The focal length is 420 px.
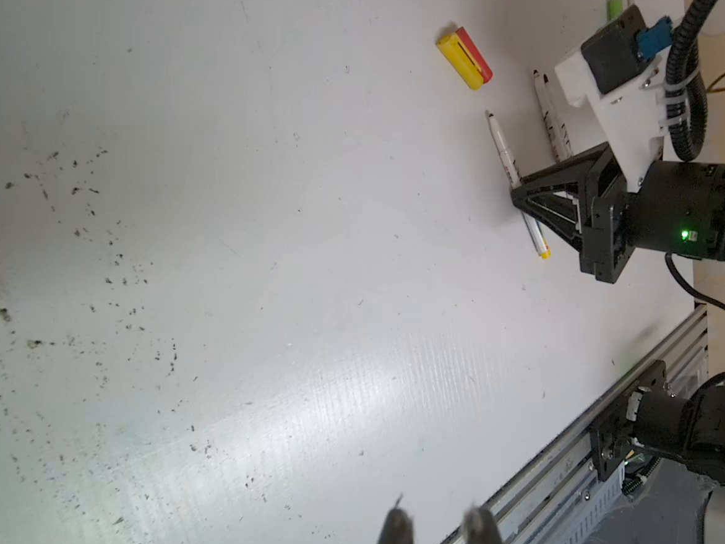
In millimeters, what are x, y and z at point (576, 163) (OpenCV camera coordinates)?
(162, -77, 293)

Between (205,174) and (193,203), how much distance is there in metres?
0.015

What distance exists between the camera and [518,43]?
1.132 feet

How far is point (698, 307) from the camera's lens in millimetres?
604

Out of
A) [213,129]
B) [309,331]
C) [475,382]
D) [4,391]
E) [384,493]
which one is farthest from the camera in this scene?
[475,382]

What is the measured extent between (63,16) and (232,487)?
0.689 feet

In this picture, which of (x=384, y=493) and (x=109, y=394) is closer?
(x=109, y=394)

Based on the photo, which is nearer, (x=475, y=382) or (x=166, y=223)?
(x=166, y=223)

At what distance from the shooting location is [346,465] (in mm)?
263

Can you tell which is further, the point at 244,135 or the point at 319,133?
the point at 319,133

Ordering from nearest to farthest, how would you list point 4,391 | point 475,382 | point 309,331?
1. point 4,391
2. point 309,331
3. point 475,382

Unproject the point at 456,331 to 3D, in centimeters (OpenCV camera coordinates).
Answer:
(7.4, 4.3, 31.1)

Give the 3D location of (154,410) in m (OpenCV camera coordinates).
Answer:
(-0.094, 0.061, 0.212)

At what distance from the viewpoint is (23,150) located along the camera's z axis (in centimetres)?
19.2

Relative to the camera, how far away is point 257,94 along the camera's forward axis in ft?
0.774

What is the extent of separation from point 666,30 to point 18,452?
14.02 inches

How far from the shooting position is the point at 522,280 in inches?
13.86

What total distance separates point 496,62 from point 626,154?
0.139m

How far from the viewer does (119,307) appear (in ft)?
0.675

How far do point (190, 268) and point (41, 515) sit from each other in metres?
0.110

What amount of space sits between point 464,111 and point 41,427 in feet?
0.970

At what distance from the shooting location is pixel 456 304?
12.24 inches

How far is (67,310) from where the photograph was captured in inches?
7.77
